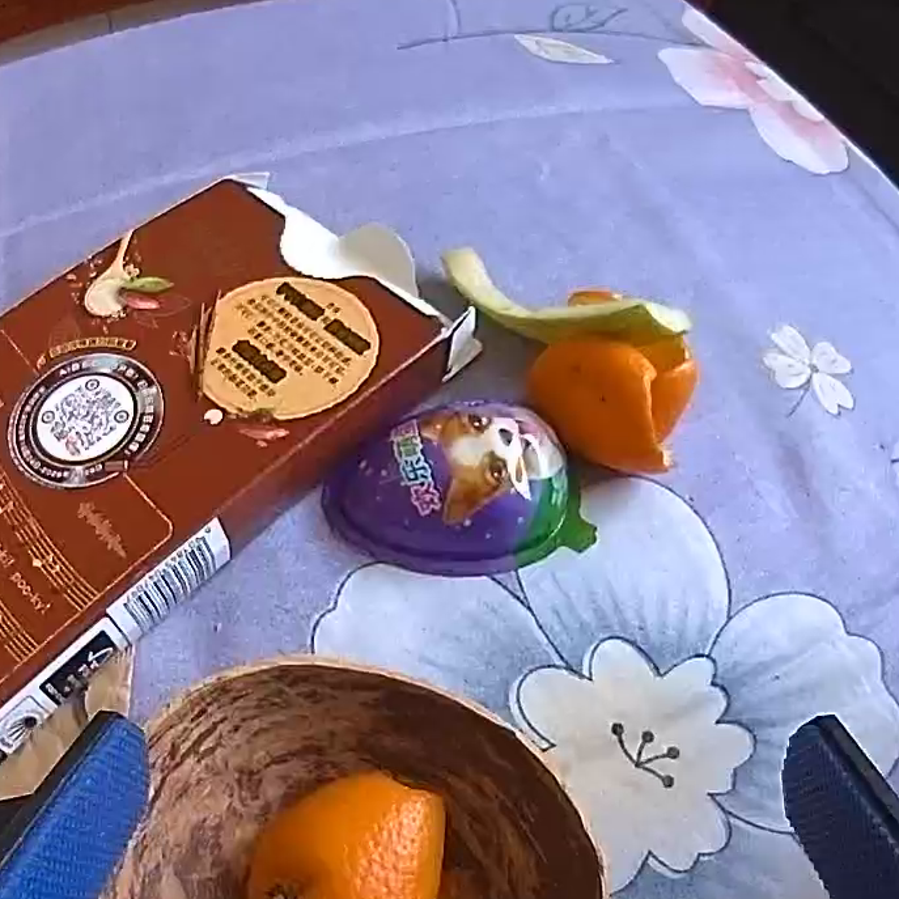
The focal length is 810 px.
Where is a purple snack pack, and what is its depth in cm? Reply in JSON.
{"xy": [458, 490], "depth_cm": 20.3}
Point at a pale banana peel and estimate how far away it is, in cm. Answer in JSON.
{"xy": [611, 318], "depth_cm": 21.7}
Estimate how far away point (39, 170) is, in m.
0.272
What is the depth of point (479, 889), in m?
0.165
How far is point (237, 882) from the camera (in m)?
0.164
